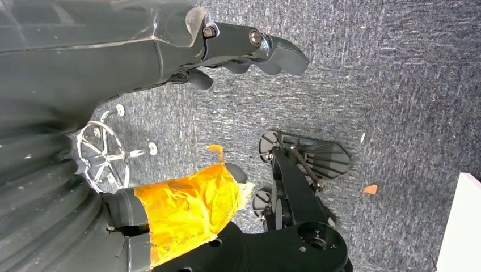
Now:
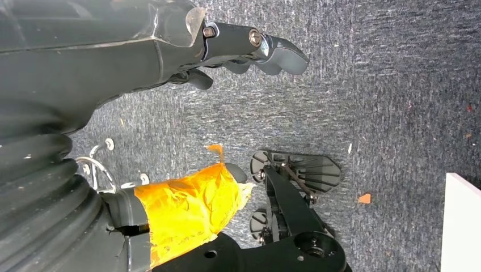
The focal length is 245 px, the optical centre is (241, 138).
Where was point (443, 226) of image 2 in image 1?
[446, 224]
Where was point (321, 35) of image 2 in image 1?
[348, 15]
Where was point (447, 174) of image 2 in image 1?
[461, 174]
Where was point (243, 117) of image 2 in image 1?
[256, 95]
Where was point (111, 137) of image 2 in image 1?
[122, 103]
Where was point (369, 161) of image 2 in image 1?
[381, 153]
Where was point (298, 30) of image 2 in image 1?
[324, 6]
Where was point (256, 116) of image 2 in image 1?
[269, 95]
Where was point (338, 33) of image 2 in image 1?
[367, 14]
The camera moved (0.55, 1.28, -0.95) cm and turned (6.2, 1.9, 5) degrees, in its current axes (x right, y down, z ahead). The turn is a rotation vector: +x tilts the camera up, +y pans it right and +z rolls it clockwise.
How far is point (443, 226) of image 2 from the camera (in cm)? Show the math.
Match in image 1: (446, 224)
Lens distortion: small
Corrected for the turn = (446, 224) rotated by (-6.2, -1.9, -5) degrees = (448, 234)
Disparity in y = 234 - 226 = 8 px, too small to triangulate
Depth ≈ 55.7 cm
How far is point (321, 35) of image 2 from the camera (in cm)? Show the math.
Match in image 1: (348, 15)
Lens distortion: small
Corrected for the turn = (348, 15) rotated by (-6.2, -1.9, -5) degrees = (324, 40)
Disparity in y = 40 - 35 = 5 px, too small to triangulate
Depth ≈ 59.2 cm
